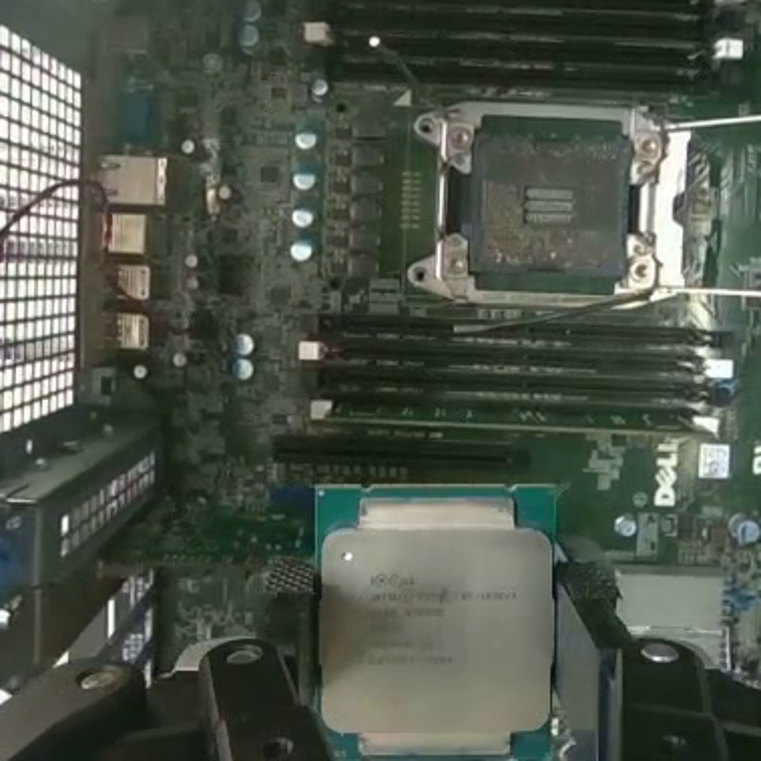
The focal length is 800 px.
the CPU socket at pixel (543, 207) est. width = 80 millimeters
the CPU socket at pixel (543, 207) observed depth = 301 millimeters
